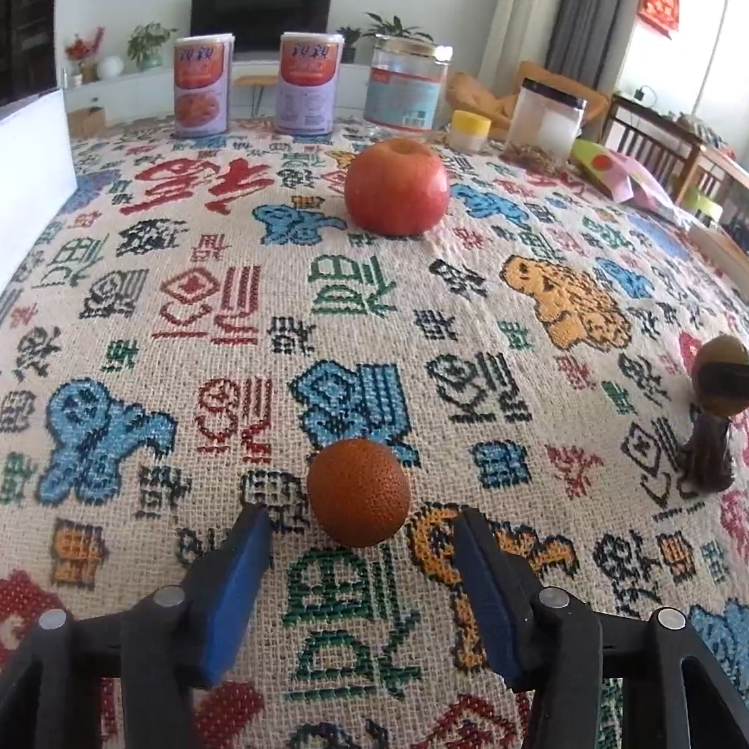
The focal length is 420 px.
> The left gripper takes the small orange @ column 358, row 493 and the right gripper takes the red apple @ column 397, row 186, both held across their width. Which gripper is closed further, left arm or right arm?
left arm
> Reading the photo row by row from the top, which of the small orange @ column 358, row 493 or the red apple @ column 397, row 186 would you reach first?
the red apple
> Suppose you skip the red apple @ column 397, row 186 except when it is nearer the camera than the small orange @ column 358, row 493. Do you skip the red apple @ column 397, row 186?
yes
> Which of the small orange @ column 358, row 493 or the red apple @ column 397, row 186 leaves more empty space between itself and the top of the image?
the small orange
